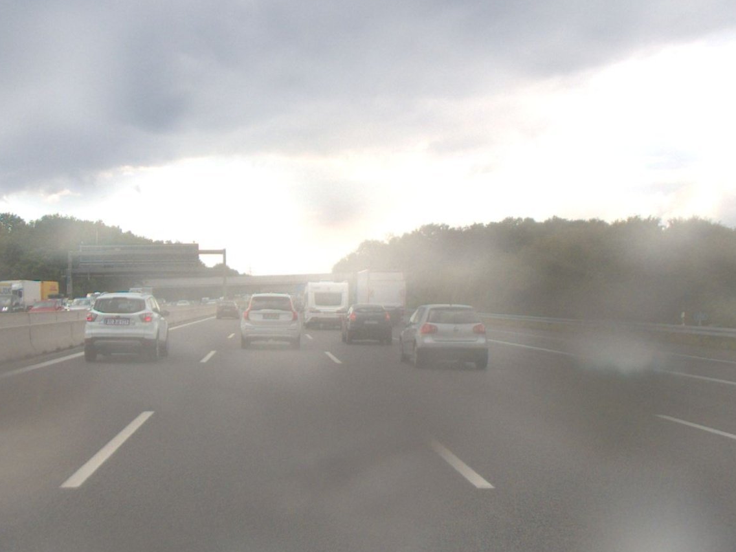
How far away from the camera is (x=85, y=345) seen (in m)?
23.7

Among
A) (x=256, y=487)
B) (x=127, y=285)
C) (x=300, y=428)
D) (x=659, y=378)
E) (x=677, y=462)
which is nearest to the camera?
(x=256, y=487)

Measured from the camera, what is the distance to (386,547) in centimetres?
655

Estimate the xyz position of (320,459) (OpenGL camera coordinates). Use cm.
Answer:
(-47, -172, -1026)

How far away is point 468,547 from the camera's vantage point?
6.56 metres

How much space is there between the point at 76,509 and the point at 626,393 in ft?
42.1

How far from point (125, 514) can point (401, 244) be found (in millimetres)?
60000

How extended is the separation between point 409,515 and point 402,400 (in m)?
9.05

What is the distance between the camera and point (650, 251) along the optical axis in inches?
2852

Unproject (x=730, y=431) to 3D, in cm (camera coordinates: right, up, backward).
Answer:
(442, -182, -1313)

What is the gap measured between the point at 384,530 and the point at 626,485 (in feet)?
9.20

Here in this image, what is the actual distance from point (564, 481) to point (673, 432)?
14.1 ft

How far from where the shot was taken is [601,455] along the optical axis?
10.8 metres

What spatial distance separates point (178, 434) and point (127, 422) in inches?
71.7

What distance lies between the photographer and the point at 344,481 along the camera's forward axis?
8.95m

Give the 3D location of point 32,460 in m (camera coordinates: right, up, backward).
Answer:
(-3.18, -1.67, -9.69)

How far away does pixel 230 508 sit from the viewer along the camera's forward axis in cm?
768

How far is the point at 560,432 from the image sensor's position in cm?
1286

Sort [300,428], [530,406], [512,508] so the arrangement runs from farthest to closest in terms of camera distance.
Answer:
[530,406]
[300,428]
[512,508]

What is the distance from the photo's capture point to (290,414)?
14362 millimetres

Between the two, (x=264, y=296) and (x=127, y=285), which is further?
(x=264, y=296)

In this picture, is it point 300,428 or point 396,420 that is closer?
point 300,428

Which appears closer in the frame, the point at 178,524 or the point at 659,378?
the point at 178,524
